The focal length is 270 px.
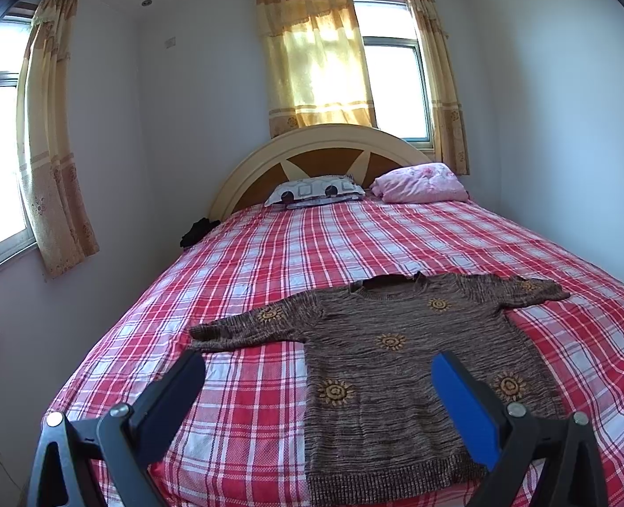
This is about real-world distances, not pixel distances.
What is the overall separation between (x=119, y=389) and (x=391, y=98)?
2.35 m

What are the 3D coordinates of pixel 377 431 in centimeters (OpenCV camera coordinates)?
(8.4, 22.6, 28.6)

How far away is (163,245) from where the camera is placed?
2118mm

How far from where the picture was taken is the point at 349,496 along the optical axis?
0.21 m

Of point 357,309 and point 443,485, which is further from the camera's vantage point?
point 357,309

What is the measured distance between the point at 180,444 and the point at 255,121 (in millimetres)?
2088

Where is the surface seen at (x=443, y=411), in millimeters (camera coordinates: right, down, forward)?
(179, 211, 291)

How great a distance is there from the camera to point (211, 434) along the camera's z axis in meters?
0.31

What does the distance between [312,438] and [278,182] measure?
188.7 centimetres

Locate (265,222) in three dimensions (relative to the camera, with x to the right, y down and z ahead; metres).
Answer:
(-0.256, -0.172, 1.475)

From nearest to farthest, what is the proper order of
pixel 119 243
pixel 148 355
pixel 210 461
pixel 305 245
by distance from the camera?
pixel 210 461
pixel 148 355
pixel 305 245
pixel 119 243

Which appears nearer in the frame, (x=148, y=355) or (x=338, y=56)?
(x=148, y=355)

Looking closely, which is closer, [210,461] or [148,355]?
[210,461]

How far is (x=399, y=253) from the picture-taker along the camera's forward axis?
849 mm

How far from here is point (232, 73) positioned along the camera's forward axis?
1.76m

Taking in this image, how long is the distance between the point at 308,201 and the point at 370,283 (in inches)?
45.56

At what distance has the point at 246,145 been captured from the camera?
1962mm

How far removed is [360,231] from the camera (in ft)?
3.62

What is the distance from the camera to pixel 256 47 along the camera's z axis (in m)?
1.69

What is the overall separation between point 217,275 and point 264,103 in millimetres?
1581

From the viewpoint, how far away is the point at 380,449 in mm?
261

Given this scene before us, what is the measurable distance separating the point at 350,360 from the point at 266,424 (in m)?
0.18

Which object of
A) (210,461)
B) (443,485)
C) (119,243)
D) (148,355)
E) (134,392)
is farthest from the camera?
(119,243)
